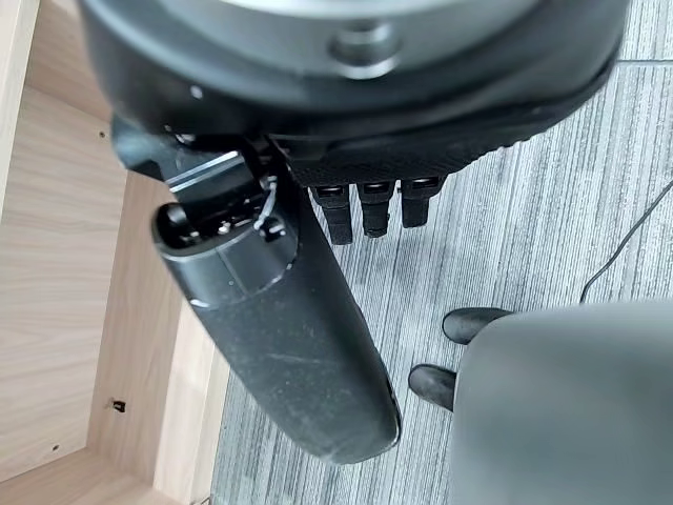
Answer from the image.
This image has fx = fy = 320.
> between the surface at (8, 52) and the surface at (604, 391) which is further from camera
surface at (8, 52)
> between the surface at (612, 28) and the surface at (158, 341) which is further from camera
surface at (158, 341)
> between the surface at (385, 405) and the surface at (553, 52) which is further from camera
surface at (385, 405)
